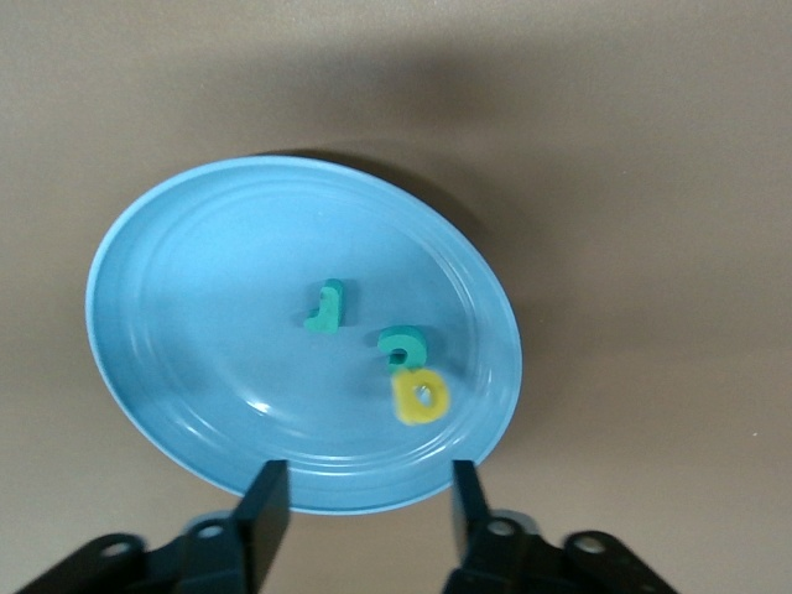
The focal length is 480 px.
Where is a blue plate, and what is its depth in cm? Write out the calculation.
Pixel: (207, 277)
Edges: (89, 274), (518, 392)
Size in pixels = √((518 - 89)² + (392 - 274)²) = 445 px
Real size ≈ 19.2 cm
Depth = focal length · real size / size in pixels = 480 · 19.2 / 445 = 20.7 cm
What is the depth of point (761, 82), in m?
0.171
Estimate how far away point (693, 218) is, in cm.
19.7
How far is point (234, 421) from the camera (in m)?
0.260
